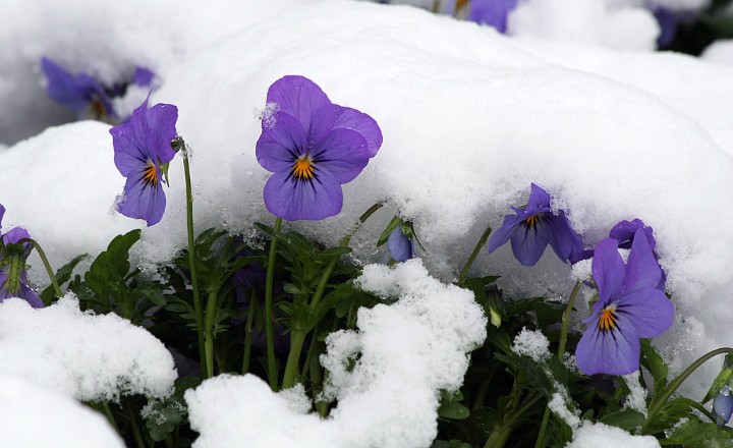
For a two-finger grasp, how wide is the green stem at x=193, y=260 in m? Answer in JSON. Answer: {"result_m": 0.002}
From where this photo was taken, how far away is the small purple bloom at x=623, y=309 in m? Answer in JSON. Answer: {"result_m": 0.361}
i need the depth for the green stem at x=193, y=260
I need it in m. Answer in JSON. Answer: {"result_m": 0.375}
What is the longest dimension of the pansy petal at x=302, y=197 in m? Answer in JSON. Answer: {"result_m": 0.025}
